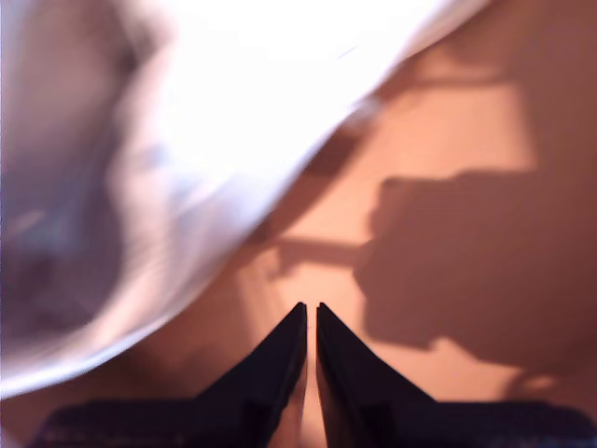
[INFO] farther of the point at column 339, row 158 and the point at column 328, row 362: point at column 339, row 158
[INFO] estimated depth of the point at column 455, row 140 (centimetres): 16
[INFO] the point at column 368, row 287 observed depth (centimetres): 17
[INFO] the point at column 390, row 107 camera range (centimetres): 16
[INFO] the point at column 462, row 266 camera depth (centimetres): 16
